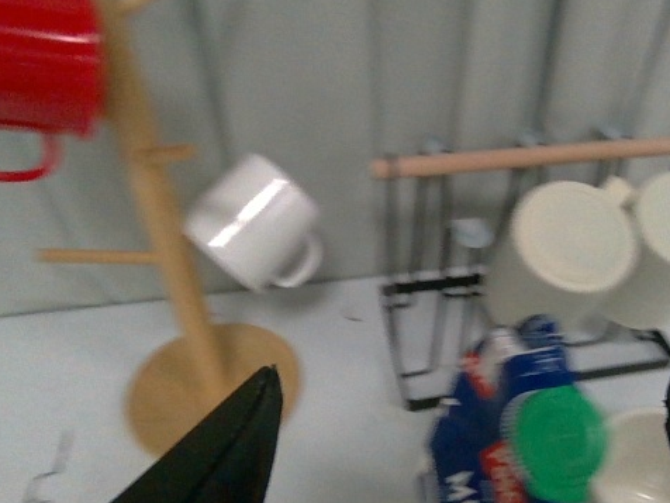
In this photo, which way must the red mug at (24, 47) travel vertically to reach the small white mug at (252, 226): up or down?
down
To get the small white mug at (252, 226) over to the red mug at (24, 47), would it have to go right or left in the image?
left
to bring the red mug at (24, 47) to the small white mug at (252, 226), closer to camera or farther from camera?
farther
